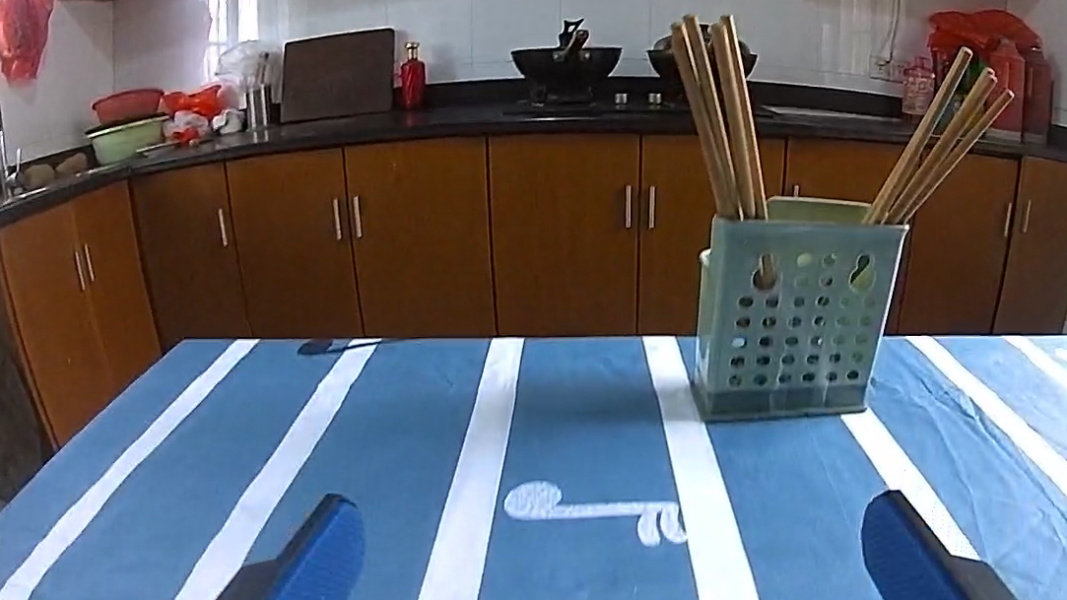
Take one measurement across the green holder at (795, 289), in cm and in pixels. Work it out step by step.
Real size ≈ 15.9 cm
Edge pixels: (793, 415), (807, 198)
Apparent size = sqrt((807 - 793)^2 + (415 - 198)^2) = 217 px
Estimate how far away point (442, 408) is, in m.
0.43
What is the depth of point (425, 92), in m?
1.88
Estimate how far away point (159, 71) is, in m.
1.75
